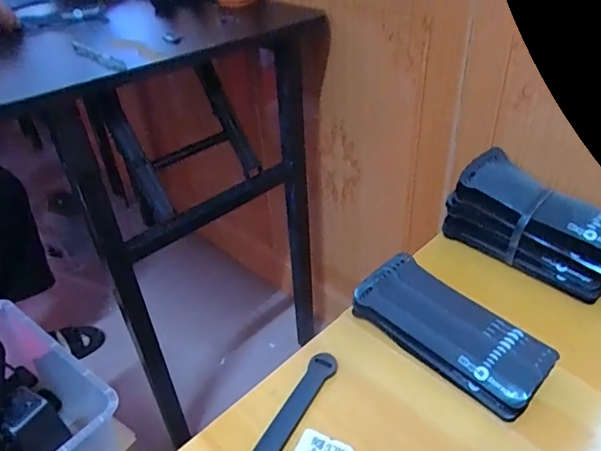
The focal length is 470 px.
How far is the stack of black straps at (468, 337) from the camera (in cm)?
49.9
